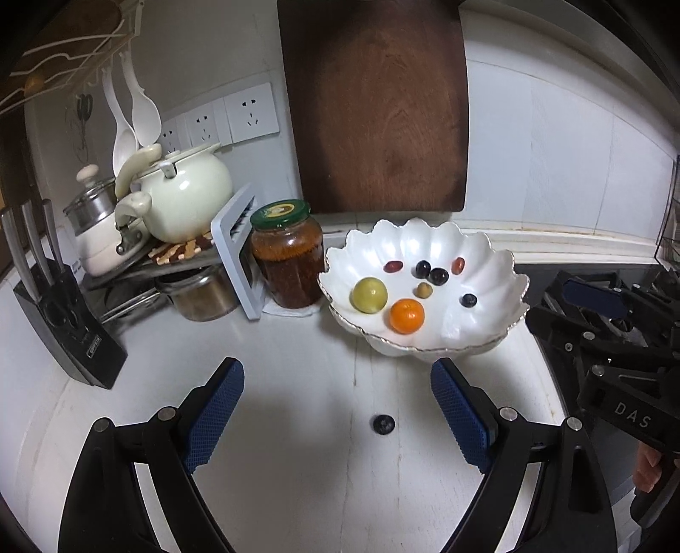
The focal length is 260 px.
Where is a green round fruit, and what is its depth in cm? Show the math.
Pixel: (369, 295)
Endpoints: (359, 311), (380, 280)
Apparent size = √((380 − 359)² + (311 − 280)²) = 37 px
Physical size ≈ 4.9 cm
Distance from the camera = focal length × physical size / apparent size = 260 × 4.9 / 37 = 34.4 cm
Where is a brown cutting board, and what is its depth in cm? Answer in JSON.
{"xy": [378, 106], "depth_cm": 30.6}
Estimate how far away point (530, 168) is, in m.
0.345
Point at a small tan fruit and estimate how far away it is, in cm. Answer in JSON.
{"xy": [424, 290], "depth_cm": 35.8}
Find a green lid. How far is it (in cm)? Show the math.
Pixel: (281, 215)
Endpoints: (251, 223), (309, 206)
Apparent size = √((309 − 251)² + (223 − 206)²) = 60 px
Physical size ≈ 7.8 cm
Distance from the camera = focal length × physical size / apparent size = 260 × 7.8 / 60 = 33.8 cm
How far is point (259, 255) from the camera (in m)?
0.330
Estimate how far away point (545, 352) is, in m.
0.259
